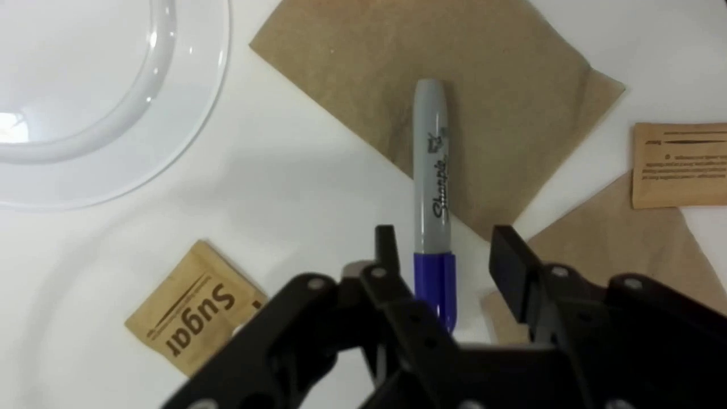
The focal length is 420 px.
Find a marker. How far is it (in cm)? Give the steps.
Position in the image: (435, 279)
Endpoints: (415, 206), (448, 205)
Size in the image = √((448 − 415)² + (206 − 205)²) = 33 px
Real size ≈ 1.7 cm
Depth = focal length × real size ÷ size in the image = 420 × 1.7 ÷ 33 = 21.6 cm
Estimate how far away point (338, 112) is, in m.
0.213
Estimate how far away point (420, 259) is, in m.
0.214
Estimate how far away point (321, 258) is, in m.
0.225
